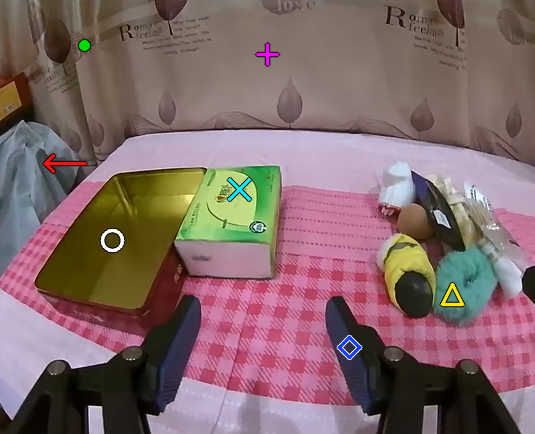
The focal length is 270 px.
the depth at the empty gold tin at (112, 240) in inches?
14.2 inches
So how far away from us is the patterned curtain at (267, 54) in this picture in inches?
19.1 inches
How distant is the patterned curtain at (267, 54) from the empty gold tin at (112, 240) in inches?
17.7 inches
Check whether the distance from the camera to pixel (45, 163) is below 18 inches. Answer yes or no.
No
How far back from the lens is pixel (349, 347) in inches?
3.3 inches
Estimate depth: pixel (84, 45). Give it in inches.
17.1 inches
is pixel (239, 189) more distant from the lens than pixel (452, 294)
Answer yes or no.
Yes
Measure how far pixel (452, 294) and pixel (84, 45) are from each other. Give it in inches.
31.8 inches
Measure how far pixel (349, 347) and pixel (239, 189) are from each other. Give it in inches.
9.7 inches
